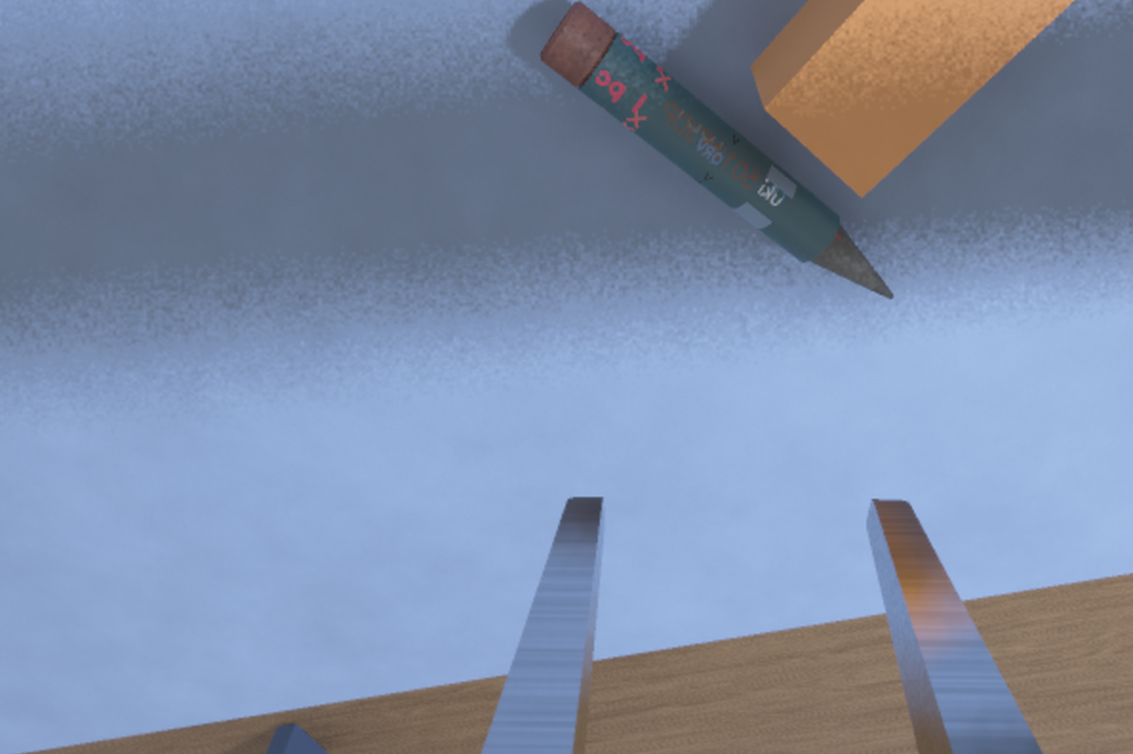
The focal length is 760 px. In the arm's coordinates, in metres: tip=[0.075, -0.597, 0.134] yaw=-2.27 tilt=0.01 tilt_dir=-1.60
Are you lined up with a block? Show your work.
Block: pixel (920, 14)
Going straight down, the gripper lands at: (704, 181)
Offset right in the picture ≈ 0.044 m
Offset up in the picture ≈ 0.053 m
Picture right, in the arm's axes = (cos(yaw), sin(yaw)) = (cos(-2.27), sin(-2.27)) = (-0.644, -0.765)
Picture up, in the arm's axes = (-sin(yaw), cos(yaw)) = (0.765, -0.644)
Move = offset right × picture right + offset up × picture up = 0.044 × (-0.644, -0.765) + 0.053 × (0.765, -0.644) = (0.012, -0.068) m
Target = tip + move = (0.075, -0.597) + (0.012, -0.068) = (0.087, -0.665) m
Distance to move = √(0.012² + (-0.068)²) = 0.069 m
Lined up (within 0.02 m)? 0.069 ≥ 0.02, so no
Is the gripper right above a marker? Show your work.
Marker: pixel (701, 143)
Going straight down, the gripper lands at: (704, 181)
Offset right in the picture ≈ -0.001 m
Offset up in the picture ≈ 0.017 m
Picture right, in the arm's axes = (cos(yaw), sin(yaw)) = (cos(-2.27), sin(-2.27)) = (-0.644, -0.765)
Picture up, in the arm's axes = (-sin(yaw), cos(yaw)) = (0.765, -0.644)
Move = offset right × picture right + offset up × picture up = -0.001 × (-0.644, -0.765) + 0.017 × (0.765, -0.644) = (0.014, -0.010) m
Target = tip + move = (0.075, -0.597) + (0.014, -0.010) = (0.089, -0.607) m
Distance to move = √(0.014² + (-0.010)²) = 0.017 m
Lined up (within 0.02 m)? 0.017 < 0.02, so yes
